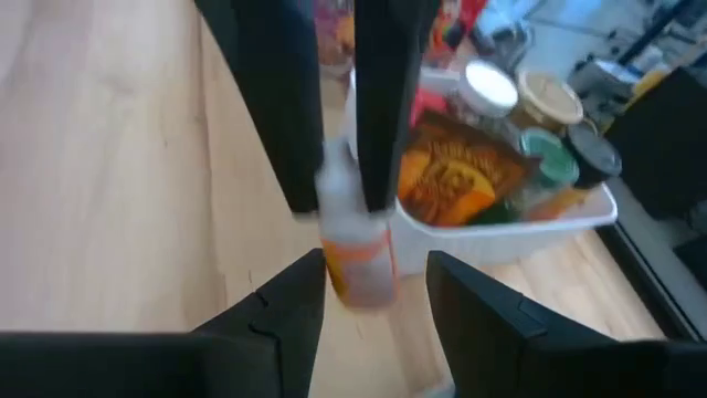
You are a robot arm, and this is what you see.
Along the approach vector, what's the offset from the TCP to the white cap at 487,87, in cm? The forward distance from the fingertips along the approach axis to the white cap at 487,87 is 17.9 cm.
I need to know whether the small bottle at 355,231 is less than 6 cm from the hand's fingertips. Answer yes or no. yes
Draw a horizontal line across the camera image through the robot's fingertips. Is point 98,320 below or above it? In the camera image, point 98,320 is below the robot's fingertips.
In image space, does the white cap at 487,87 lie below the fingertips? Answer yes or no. No.
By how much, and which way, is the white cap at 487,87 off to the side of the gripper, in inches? The lateral shift required before the jaws line up with the white cap at 487,87 is 3.5 in to the right.
